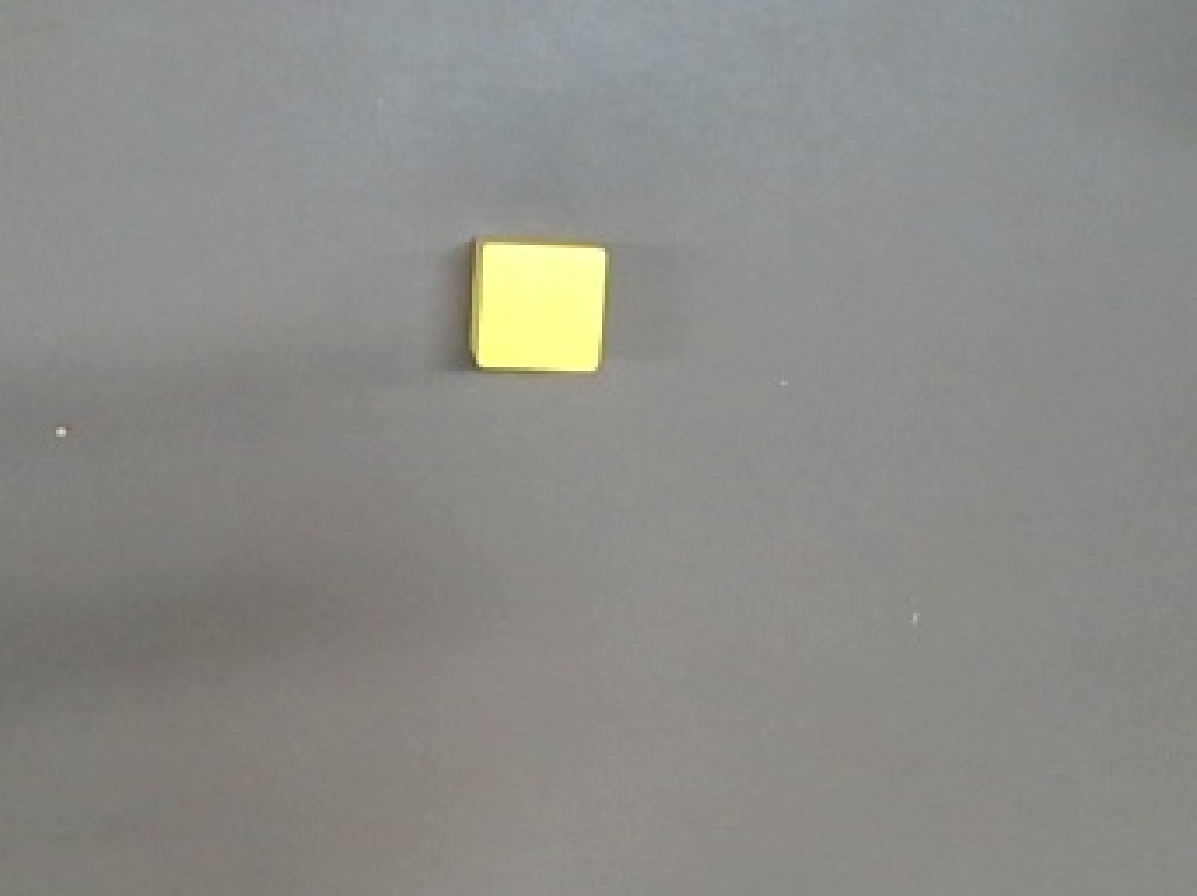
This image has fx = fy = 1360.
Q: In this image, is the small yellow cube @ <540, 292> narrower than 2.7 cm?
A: no
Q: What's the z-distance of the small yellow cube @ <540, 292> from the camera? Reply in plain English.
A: The estimated depth of the small yellow cube @ <540, 292> from the camera is 54 cm.
